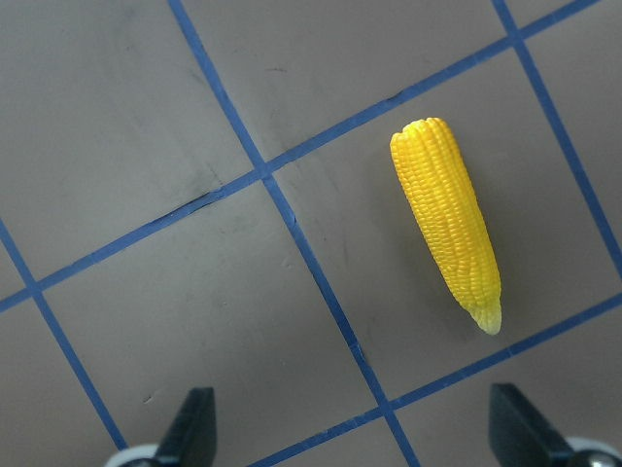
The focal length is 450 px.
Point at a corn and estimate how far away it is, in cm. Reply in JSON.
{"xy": [431, 169], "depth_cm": 34.5}
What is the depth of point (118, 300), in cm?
41.1
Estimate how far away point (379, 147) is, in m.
0.390
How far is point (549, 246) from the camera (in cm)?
39.2
